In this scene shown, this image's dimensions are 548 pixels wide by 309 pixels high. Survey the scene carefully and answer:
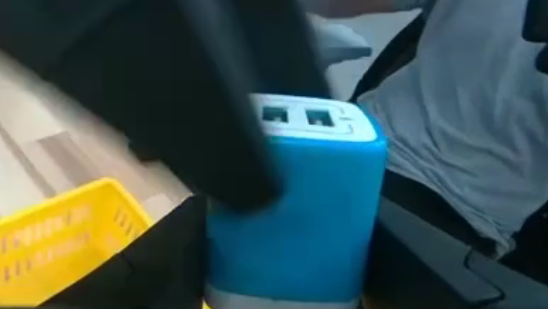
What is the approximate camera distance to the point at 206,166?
7.1 cm

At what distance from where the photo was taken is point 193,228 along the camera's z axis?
85 millimetres

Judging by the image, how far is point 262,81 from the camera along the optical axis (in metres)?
0.13

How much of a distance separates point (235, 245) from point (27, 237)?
0.804 feet

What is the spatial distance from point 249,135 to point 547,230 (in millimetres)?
768

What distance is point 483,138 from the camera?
67.3cm

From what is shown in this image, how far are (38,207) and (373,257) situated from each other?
0.807 feet

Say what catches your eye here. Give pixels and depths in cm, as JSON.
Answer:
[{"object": "blue-and-white charger", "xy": [295, 209], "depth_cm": 8.3}]

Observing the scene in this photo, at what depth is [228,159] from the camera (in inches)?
2.75

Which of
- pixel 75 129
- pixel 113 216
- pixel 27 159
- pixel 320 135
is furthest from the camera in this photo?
pixel 75 129

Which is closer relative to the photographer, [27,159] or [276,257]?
[276,257]

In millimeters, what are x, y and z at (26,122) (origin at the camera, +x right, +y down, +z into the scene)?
(-225, -29, 398)

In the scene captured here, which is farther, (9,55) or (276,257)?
(276,257)

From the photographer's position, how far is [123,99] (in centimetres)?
6.6

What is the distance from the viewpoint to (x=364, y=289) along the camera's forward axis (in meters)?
0.09

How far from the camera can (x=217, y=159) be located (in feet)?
0.23

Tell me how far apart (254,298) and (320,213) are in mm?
21

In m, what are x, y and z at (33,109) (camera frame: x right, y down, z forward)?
(-0.226, -0.042, 0.413)
